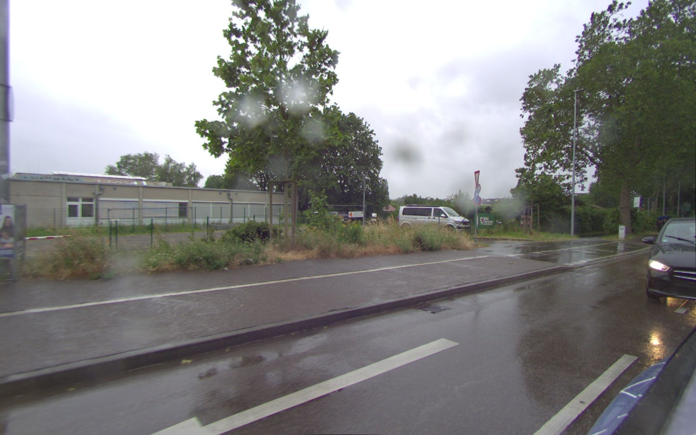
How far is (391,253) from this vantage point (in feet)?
36.2

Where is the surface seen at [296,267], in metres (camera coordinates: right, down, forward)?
(-1.06, 1.17, 8.11)

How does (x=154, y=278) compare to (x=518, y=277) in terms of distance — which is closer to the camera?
(x=154, y=278)

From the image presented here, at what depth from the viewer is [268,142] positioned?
914 centimetres

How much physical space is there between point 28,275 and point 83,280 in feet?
2.76

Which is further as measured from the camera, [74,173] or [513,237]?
[74,173]

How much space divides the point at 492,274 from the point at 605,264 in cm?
613

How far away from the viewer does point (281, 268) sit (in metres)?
7.95

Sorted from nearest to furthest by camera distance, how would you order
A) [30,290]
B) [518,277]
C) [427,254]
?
[30,290]
[518,277]
[427,254]

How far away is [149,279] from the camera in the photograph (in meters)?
6.54

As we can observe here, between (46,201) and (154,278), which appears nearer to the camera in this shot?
(154,278)

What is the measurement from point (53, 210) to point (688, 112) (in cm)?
4828

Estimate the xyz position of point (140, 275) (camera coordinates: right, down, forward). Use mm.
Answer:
(-3786, 1121, 6727)

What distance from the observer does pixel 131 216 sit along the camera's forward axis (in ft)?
115

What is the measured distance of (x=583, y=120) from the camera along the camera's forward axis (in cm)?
3379

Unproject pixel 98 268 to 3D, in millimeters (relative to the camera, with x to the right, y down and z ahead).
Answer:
(-4480, 978, 6590)

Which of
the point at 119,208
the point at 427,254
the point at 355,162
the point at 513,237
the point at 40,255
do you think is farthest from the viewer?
the point at 355,162

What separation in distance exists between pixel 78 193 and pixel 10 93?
31652 mm

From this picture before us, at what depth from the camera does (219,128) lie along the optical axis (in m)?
9.95

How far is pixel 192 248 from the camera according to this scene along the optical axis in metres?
7.84

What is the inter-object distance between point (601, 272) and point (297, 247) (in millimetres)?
8593

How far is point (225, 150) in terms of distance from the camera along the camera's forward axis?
10282mm

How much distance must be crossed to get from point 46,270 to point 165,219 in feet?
109
